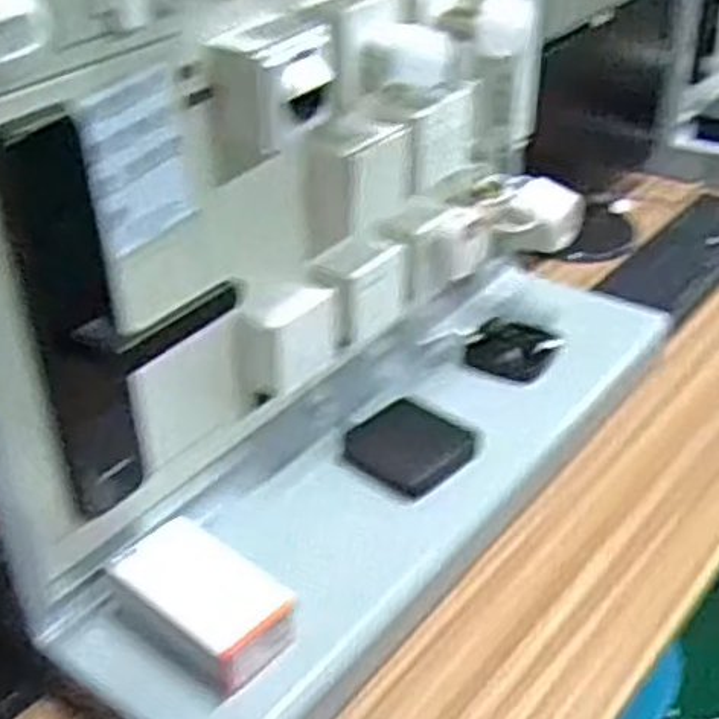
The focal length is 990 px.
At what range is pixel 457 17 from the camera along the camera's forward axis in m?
1.002

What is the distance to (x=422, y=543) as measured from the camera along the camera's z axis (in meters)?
0.989

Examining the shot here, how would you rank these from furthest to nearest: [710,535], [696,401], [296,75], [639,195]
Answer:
[639,195]
[696,401]
[710,535]
[296,75]

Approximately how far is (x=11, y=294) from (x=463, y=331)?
26.43 inches

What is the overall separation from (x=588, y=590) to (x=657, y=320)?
1.527ft

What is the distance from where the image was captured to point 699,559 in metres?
1.041

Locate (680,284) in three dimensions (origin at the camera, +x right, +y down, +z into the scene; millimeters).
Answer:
(493, -116, 1544)

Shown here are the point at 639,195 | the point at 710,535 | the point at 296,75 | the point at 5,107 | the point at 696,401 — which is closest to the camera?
the point at 5,107

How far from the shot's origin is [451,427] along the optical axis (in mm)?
1107

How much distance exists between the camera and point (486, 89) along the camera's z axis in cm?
119.6

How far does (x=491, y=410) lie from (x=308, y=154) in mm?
354

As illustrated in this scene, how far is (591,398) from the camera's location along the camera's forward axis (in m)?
1.166

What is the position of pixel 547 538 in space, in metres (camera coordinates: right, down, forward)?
(0.202, 0.193, 1.078)

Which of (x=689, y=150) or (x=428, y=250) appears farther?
(x=689, y=150)

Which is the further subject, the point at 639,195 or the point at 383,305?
the point at 639,195

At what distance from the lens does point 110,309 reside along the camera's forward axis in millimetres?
832

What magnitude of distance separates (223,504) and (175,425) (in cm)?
10.5

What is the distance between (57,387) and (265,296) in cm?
29.6

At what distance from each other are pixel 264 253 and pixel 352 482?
0.851 feet

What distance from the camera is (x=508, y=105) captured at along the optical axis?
1.223m

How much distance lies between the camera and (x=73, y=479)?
2.882ft

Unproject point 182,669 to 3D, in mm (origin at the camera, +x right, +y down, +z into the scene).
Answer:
(-152, 264, 842)
